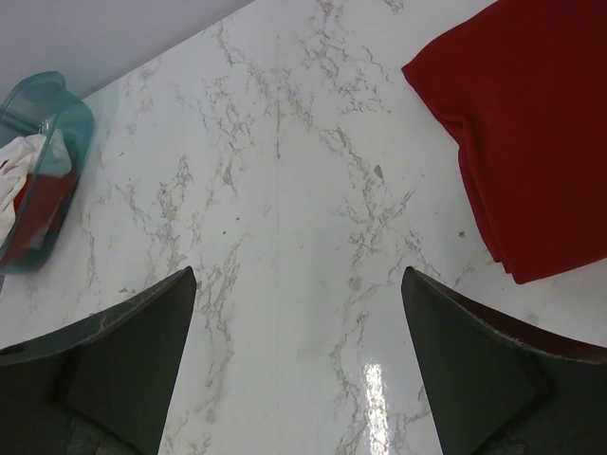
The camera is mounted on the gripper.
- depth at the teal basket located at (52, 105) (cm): 70.1
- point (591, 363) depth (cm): 5.4
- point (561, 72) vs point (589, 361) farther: point (561, 72)
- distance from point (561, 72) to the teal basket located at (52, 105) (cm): 80.3
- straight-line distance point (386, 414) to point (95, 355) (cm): 25.6
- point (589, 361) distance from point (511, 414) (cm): 2.4
